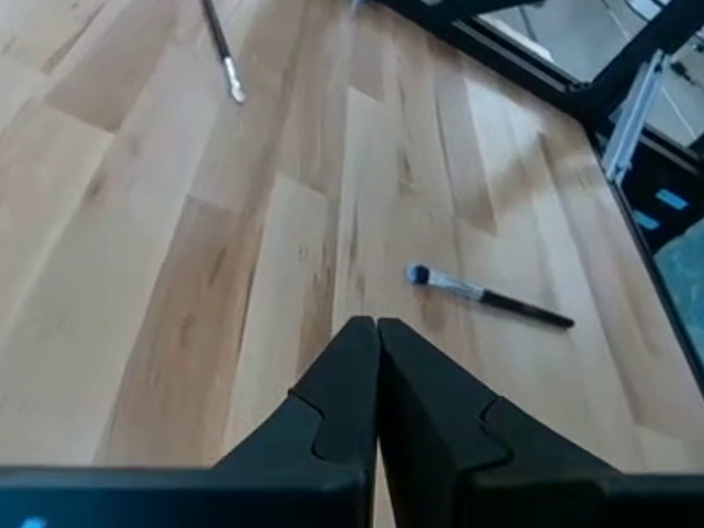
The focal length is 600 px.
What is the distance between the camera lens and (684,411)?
437mm

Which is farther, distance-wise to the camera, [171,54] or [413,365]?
[171,54]

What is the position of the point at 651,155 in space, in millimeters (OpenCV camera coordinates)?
(370, -135, 751)

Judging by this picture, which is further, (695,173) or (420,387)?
(695,173)

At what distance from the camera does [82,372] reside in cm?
22.1

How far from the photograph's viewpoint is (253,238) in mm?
312

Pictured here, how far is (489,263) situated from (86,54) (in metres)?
0.286

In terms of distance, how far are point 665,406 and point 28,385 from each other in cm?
40.3

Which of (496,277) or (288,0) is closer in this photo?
(496,277)

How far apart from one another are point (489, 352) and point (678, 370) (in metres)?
0.205

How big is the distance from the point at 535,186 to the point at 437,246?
18.6 centimetres

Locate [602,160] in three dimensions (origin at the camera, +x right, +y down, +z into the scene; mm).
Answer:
(279, -115, 675)

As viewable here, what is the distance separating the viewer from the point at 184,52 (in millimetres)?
380

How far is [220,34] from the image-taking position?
0.414m

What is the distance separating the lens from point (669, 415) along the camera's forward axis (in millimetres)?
424

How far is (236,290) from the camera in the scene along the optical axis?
0.284 metres

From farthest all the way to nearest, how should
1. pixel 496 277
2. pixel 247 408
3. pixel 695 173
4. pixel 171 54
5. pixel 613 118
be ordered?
pixel 695 173, pixel 613 118, pixel 496 277, pixel 171 54, pixel 247 408

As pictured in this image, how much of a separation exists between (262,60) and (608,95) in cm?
45.1

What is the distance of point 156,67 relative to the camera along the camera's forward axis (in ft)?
1.169

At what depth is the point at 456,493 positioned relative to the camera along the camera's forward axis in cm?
6.4

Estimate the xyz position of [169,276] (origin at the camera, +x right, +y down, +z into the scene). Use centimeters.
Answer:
(-8.2, 0.5, 26.9)

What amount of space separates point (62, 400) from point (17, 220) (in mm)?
83

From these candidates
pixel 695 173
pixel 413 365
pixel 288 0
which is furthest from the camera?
pixel 695 173
